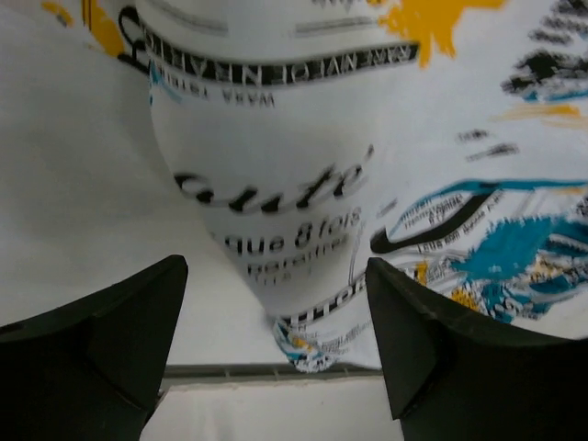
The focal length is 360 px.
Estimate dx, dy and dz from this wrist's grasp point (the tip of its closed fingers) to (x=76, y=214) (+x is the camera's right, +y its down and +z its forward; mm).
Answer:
(-88, -20, 8)

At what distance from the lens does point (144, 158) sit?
14.9cm

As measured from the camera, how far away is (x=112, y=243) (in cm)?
17.4

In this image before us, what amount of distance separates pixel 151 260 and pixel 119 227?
1.10 inches

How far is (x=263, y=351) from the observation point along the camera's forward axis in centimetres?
29.6

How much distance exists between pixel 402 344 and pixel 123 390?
0.251ft

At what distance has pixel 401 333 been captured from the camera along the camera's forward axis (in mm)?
101

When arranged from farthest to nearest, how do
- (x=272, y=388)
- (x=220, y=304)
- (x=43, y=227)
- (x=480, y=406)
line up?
(x=272, y=388) → (x=220, y=304) → (x=43, y=227) → (x=480, y=406)

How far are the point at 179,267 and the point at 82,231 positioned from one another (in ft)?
0.189

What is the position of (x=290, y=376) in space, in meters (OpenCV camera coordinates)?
(0.003, 0.148, 0.344)

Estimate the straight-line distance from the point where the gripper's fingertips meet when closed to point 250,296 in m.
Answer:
0.096

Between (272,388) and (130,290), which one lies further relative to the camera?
(272,388)

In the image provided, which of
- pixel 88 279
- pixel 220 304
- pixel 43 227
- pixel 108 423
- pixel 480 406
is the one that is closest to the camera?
pixel 480 406

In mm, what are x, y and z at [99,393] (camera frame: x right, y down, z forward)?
(-44, 40, 82)

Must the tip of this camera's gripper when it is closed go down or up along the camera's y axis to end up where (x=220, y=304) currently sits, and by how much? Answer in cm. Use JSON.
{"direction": "down", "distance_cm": 3.7}

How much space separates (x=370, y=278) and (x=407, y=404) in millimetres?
50

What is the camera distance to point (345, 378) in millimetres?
390

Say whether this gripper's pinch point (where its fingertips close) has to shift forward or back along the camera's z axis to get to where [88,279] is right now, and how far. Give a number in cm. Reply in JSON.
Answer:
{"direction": "forward", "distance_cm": 3.6}

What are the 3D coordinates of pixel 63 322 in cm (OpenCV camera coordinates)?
(-5.0, 2.3, 8.0)

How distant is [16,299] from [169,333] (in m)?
0.106

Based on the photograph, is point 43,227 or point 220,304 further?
point 220,304

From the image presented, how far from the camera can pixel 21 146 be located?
0.132 m

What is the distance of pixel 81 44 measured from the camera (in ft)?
0.380

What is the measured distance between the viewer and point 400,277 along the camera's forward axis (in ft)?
0.376

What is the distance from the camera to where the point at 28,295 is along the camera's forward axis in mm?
180

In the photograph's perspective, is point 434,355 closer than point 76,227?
Yes

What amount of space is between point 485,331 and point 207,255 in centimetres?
15.4
